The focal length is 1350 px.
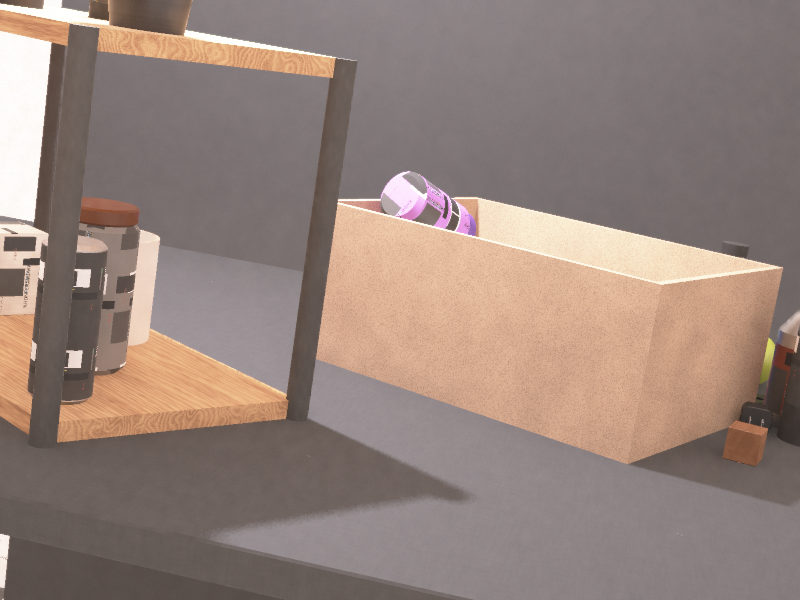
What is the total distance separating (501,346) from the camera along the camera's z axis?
131.6 cm

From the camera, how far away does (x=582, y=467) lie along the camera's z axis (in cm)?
121.4

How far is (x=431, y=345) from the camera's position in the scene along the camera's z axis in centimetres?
136.6

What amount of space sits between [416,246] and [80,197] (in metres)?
0.433

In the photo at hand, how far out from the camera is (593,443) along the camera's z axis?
1264 millimetres

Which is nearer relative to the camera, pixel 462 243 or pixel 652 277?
pixel 462 243

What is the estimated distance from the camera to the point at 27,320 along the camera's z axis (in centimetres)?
136.6

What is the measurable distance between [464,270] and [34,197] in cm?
382.5

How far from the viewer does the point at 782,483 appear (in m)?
1.258

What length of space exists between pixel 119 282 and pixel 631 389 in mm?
471

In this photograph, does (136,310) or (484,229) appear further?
(484,229)

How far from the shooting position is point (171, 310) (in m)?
1.581

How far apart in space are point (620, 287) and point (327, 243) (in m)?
0.272

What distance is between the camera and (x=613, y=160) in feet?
6.567

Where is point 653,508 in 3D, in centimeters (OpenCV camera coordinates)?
(21.2, 17.4, 113.0)

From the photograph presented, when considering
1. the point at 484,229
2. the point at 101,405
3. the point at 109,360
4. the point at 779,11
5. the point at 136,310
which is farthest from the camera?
the point at 779,11

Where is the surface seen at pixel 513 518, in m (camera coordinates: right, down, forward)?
(0.089, 0.170, 1.055)
